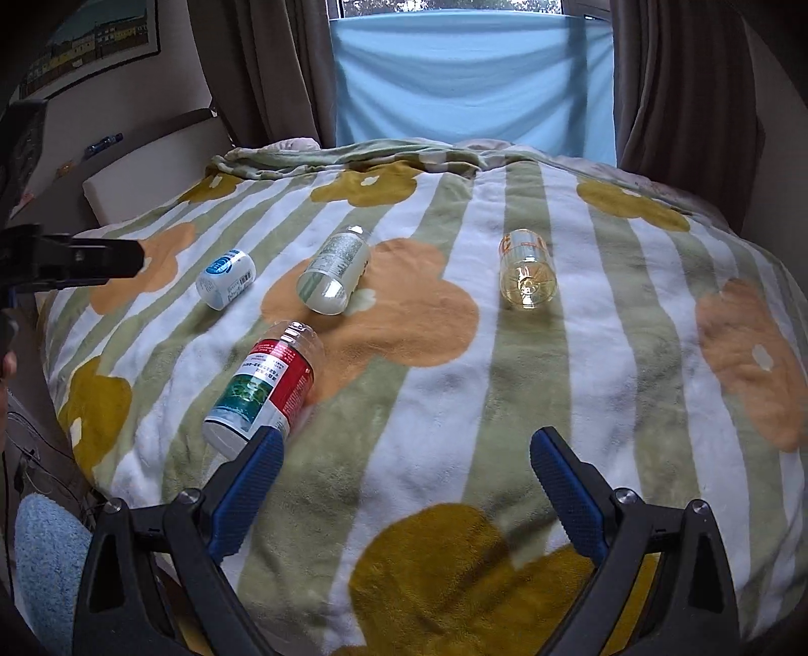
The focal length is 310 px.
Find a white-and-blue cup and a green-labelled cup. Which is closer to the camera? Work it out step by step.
White-and-blue cup: pixel (226, 279), depth ~ 35.0 cm
Green-labelled cup: pixel (333, 276), depth ~ 30.8 cm
Comparison: 30.8 < 35.0
Answer: green-labelled cup
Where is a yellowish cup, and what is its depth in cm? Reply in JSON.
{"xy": [525, 275], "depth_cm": 29.2}
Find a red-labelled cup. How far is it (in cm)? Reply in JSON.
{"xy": [265, 384], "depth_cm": 20.4}
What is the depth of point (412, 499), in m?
0.185
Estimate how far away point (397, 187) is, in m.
0.571
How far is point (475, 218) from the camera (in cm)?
45.6
